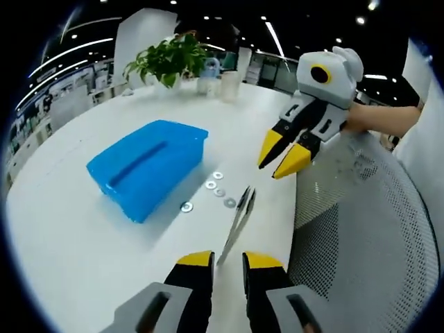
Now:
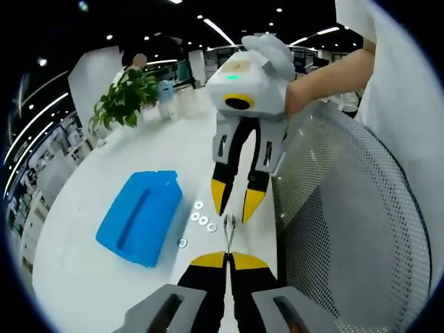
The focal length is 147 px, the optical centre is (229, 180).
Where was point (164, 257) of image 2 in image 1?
[157, 216]
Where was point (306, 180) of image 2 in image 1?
[330, 191]
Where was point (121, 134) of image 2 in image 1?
[153, 90]
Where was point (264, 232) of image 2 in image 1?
[282, 226]
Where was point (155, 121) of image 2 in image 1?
[188, 91]
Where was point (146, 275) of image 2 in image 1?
[130, 228]
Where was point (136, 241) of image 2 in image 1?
[130, 188]
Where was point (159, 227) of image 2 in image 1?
[167, 178]
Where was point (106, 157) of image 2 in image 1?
[128, 105]
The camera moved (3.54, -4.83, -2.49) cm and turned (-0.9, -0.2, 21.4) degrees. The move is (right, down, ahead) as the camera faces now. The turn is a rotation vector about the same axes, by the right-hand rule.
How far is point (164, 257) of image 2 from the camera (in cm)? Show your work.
Match in image 1: (157, 216)
Lens distortion: too large to triangulate
Depth ≈ 19.0 cm
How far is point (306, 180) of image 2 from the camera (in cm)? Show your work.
Match in image 1: (330, 191)
Lens distortion: too large to triangulate
Depth ≈ 23.6 cm
